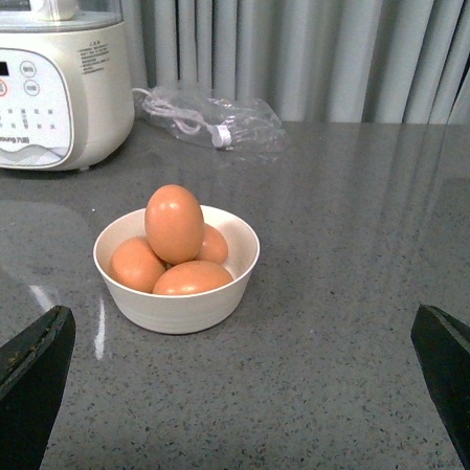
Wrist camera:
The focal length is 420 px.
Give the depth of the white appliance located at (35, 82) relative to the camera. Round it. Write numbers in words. Seventeen inches.
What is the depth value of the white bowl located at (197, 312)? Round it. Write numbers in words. Eleven inches.
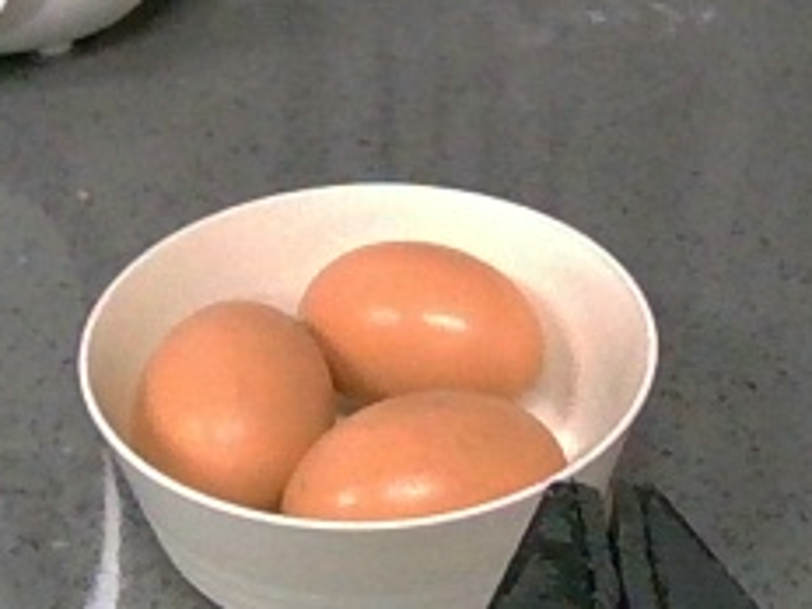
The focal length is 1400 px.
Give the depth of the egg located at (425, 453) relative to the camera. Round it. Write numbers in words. Ten inches.
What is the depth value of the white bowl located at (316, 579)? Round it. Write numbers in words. Ten inches.
